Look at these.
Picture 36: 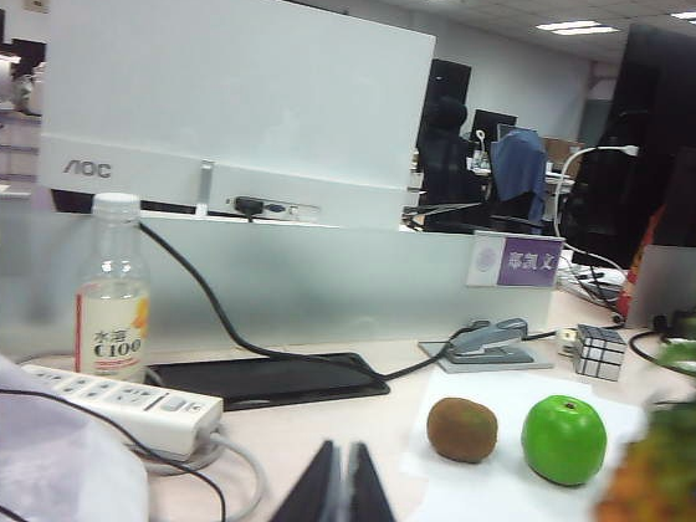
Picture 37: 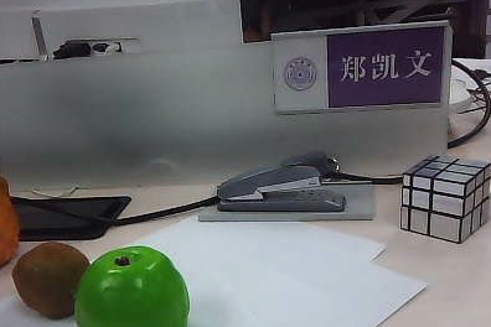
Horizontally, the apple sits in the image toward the left.
